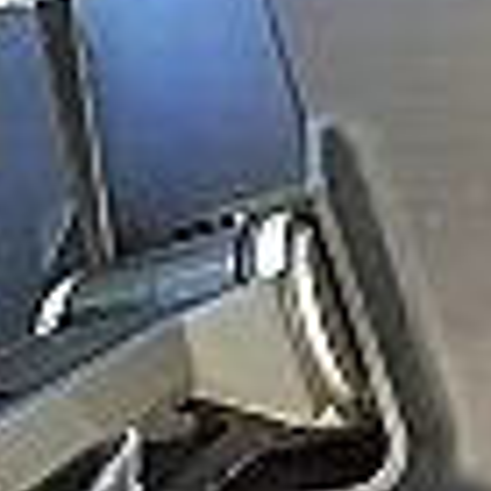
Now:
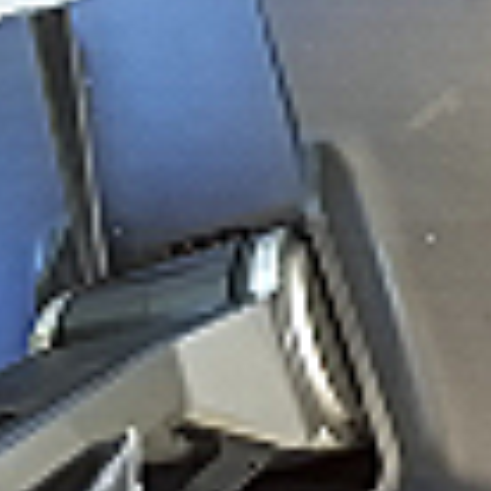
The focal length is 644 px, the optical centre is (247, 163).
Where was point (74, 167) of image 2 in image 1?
[81, 156]
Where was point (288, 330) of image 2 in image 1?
[295, 312]
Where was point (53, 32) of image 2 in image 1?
[59, 18]
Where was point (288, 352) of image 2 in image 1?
[295, 332]
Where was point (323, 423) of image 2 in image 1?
[330, 402]
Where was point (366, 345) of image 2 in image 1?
[373, 329]
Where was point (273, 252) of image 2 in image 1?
[280, 234]
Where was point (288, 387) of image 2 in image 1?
[295, 366]
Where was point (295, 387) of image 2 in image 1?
[302, 366]
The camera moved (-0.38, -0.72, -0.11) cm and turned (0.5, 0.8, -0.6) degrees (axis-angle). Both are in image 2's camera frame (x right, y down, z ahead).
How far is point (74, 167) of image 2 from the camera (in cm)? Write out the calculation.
Same point in image 1: (81, 156)
Lens distortion: small
Without the rotation = (81, 156) rotated by (-0.5, -0.8, 0.6) degrees = (71, 160)
Parallax in y = 160 − 167 = -7 px, too small to triangulate
Depth by eye ≈ 52.2 cm
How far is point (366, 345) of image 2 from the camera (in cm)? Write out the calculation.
Same point in image 1: (373, 329)
Lens distortion: small
Without the rotation = (373, 329) rotated by (-0.5, -0.8, 0.6) degrees = (362, 336)
Parallax in y = 336 − 345 = -9 px, too small to triangulate
Depth by eye ≈ 37.6 cm
